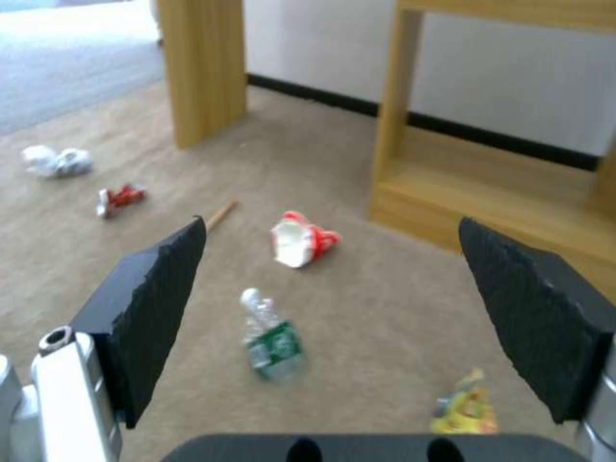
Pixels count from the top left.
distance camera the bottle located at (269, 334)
Seen from the camera, the bottle located at (269, 334) lies at a depth of 514 mm.
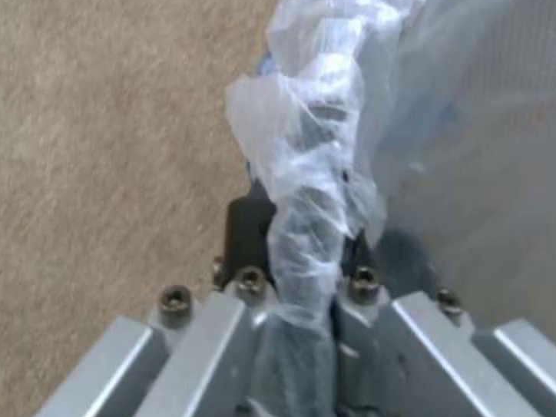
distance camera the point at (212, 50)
Seen from the camera, the point at (212, 50) lies at a depth of 384 mm.
